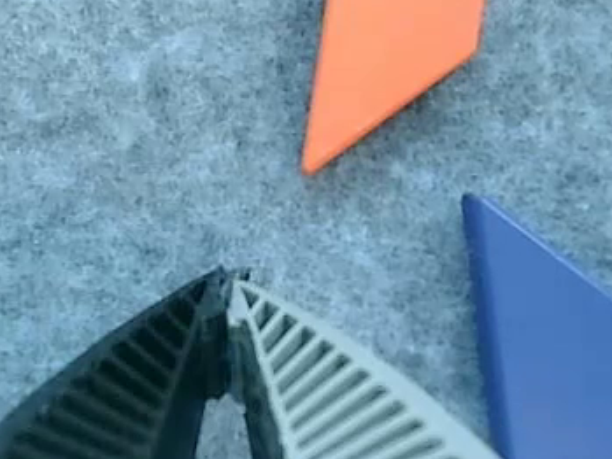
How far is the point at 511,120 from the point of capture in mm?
133

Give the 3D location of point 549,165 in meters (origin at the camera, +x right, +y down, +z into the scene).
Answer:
(0.041, -0.011, 0.133)

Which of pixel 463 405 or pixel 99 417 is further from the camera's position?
pixel 463 405

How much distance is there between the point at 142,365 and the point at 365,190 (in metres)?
0.048

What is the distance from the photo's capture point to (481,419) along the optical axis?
0.434 ft

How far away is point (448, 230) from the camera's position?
0.133 m

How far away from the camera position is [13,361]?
0.430 ft

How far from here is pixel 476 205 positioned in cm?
12.8

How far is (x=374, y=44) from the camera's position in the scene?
0.406 ft

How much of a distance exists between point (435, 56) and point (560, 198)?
3.2 cm

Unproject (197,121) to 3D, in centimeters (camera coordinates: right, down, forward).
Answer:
(-1.8, -1.8, 13.2)

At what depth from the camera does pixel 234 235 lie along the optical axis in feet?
0.433

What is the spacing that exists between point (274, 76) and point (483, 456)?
0.072 m

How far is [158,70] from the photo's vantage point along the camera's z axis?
0.132m

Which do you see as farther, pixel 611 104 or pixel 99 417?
pixel 611 104

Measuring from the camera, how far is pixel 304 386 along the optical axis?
9.9cm

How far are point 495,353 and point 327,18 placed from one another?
5.9 centimetres

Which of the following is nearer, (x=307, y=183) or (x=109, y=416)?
(x=109, y=416)

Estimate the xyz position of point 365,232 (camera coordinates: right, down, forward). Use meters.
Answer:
(0.010, 0.000, 0.133)

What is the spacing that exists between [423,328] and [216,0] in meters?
0.065
